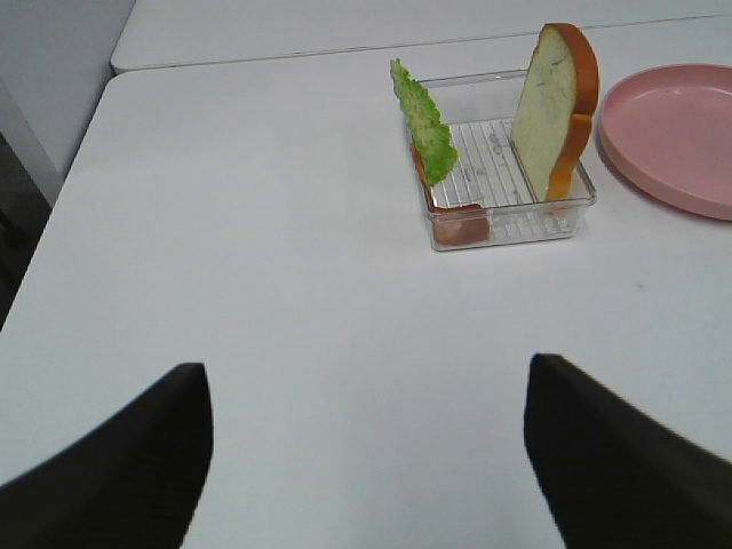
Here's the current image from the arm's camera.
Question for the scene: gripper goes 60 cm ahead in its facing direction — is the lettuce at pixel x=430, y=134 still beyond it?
No
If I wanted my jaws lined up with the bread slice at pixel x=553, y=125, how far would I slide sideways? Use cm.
15.8 right
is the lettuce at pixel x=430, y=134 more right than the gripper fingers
Yes
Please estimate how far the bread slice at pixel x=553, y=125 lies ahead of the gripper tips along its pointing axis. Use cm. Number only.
36.0
